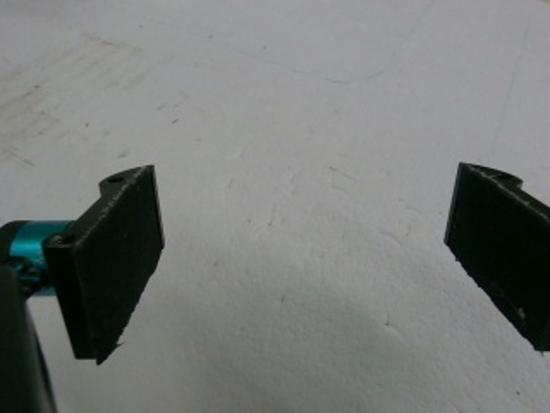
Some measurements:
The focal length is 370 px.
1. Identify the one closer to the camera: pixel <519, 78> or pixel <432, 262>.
pixel <432, 262>
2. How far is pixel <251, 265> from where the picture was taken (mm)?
141
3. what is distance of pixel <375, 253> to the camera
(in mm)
146
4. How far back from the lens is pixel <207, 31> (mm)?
250
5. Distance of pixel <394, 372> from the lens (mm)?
119
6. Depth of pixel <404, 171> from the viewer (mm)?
175
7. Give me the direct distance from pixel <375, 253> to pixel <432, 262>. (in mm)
22
